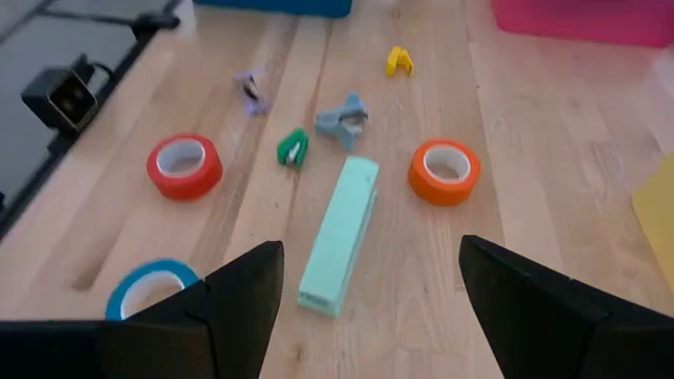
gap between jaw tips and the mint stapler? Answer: about 13.3 cm
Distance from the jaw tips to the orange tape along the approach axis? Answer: about 22.2 cm
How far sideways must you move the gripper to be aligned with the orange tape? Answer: 9.3 cm to the right
